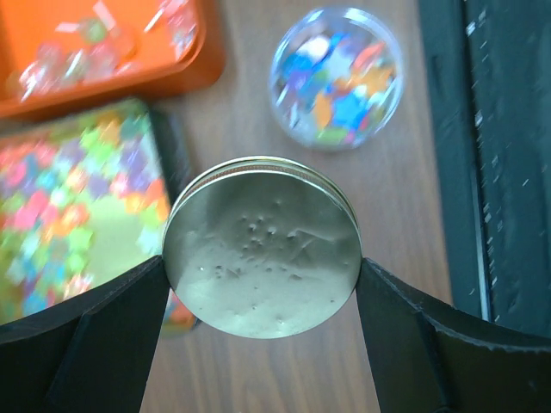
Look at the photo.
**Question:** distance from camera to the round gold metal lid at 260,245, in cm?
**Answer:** 12.5 cm

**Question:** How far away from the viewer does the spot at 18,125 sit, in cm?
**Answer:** 27.0 cm

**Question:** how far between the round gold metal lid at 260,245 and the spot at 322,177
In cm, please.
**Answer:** 3.5 cm

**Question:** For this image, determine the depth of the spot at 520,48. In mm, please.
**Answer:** 242 mm

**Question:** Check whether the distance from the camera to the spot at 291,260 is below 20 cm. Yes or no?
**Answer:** yes

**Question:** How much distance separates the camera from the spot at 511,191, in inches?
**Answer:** 10.0 in

